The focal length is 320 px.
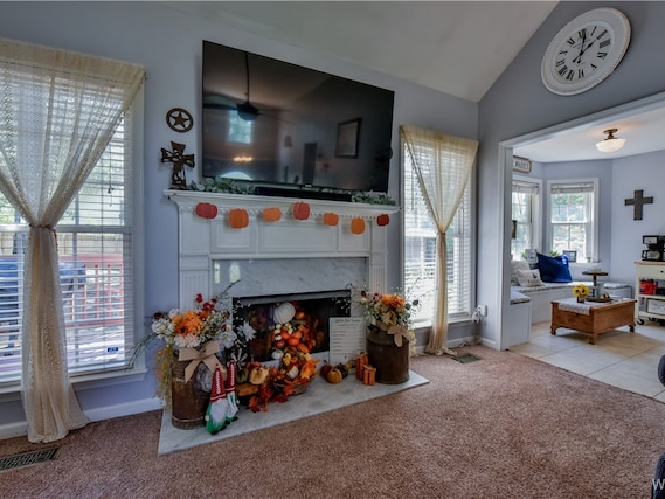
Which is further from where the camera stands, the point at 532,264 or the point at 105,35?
the point at 532,264

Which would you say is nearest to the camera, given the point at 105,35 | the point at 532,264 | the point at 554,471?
the point at 554,471

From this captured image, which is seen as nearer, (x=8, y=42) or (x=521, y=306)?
(x=8, y=42)

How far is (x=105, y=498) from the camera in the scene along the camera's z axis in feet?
4.66

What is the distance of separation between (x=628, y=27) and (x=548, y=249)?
160 inches

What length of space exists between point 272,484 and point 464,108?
368 cm

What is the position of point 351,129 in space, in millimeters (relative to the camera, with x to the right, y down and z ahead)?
(154, -996, 2623)

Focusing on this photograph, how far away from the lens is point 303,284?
2.61 meters

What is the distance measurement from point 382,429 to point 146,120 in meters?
2.50

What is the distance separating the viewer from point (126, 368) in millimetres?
2050

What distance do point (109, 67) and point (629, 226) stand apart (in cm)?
685

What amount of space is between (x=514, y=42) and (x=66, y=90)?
367 cm

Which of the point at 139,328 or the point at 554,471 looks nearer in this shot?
the point at 554,471

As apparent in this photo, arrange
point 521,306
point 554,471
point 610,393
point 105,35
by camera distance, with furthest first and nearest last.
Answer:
point 521,306 > point 610,393 > point 105,35 > point 554,471

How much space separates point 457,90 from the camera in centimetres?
330

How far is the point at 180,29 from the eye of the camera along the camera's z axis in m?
2.19

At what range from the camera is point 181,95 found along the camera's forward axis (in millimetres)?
2201

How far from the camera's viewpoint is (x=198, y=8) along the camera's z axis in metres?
2.20

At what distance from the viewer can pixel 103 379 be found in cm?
200

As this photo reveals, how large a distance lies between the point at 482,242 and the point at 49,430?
382 centimetres

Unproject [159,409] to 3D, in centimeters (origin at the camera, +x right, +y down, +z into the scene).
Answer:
(-118, 109, 216)

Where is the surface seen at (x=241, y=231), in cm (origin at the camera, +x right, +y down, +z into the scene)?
(-67, -13, 232)

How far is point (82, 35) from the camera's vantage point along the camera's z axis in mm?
1956
